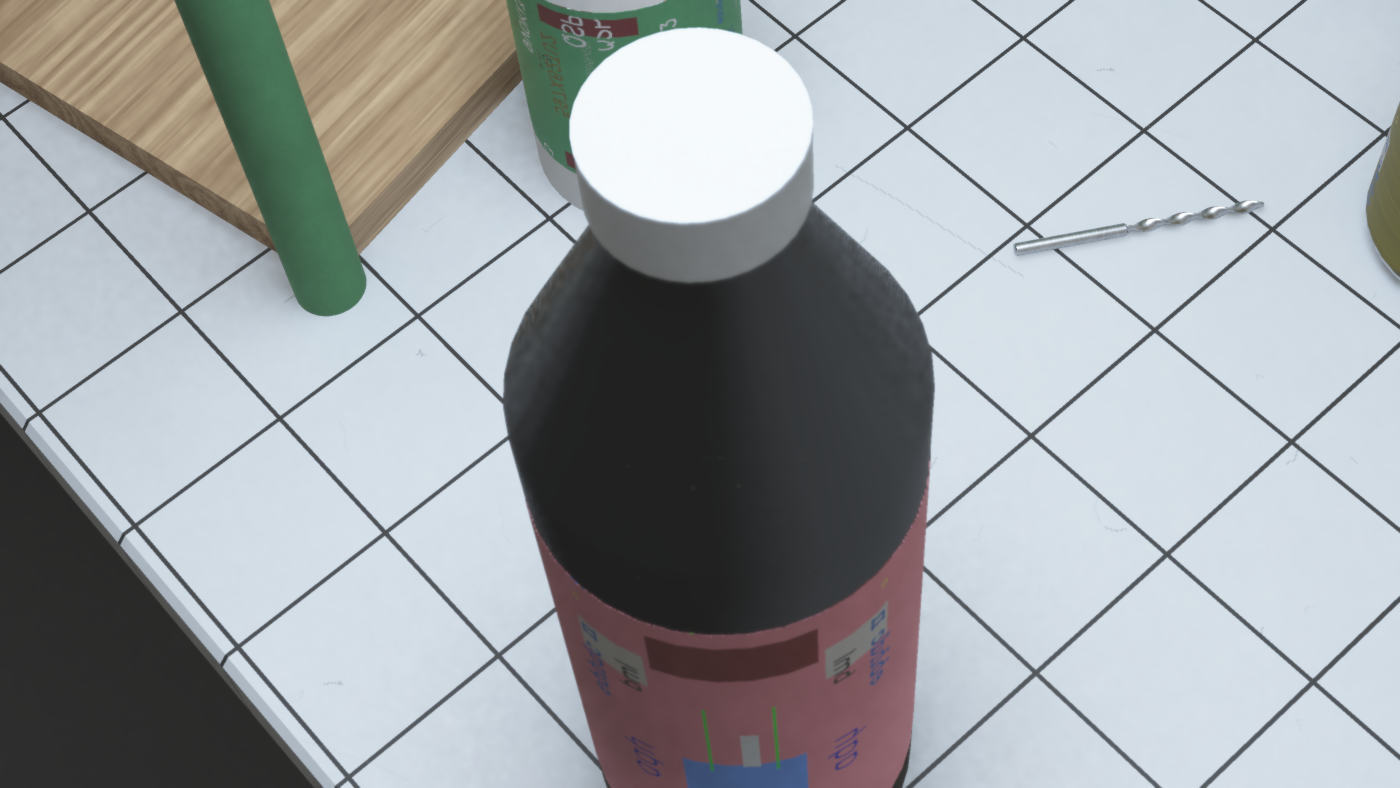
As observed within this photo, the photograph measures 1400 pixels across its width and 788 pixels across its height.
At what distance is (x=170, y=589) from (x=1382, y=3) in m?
0.321

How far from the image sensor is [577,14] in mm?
444

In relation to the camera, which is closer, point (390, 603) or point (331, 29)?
point (390, 603)

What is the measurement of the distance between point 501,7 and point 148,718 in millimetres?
766

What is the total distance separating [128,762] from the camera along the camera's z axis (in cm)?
118.2

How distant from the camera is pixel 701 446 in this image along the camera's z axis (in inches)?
11.36

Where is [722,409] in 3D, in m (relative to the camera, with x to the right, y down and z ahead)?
(0.003, 0.002, 0.285)

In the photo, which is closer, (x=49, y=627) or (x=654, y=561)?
(x=654, y=561)

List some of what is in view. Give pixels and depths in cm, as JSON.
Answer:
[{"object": "bottle", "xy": [724, 438], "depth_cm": 28.8}]

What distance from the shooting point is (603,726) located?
0.382 metres

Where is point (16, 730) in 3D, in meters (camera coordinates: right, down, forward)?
(-0.381, 0.188, 1.196)

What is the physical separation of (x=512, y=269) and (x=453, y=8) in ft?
0.239

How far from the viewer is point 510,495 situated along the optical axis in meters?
0.472

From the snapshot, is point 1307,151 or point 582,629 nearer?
point 582,629

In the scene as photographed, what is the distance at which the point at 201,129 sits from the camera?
51.4 centimetres

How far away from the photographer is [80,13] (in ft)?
1.756

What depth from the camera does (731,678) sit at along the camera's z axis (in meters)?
0.333

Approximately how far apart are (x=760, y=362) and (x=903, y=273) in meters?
0.218
